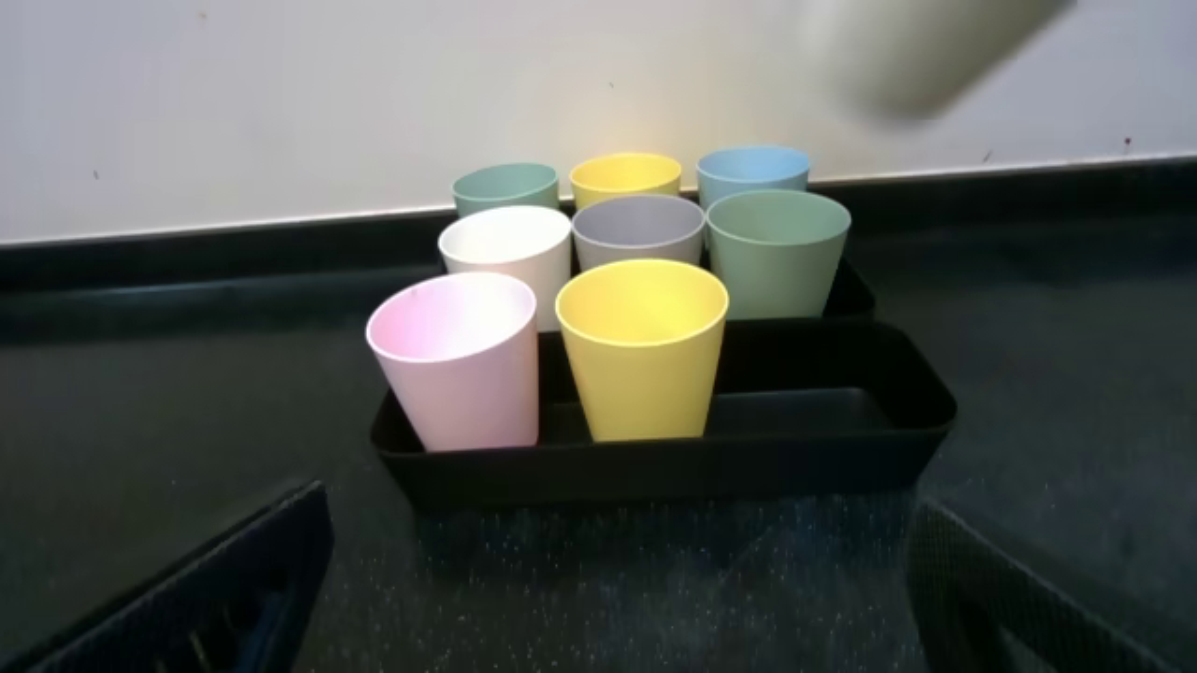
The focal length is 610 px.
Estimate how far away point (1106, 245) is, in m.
0.447
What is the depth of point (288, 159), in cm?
47.1
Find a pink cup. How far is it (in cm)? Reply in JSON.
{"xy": [455, 359], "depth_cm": 24.1}
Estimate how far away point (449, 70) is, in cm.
43.4
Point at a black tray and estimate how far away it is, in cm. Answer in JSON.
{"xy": [750, 449], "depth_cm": 26.2}
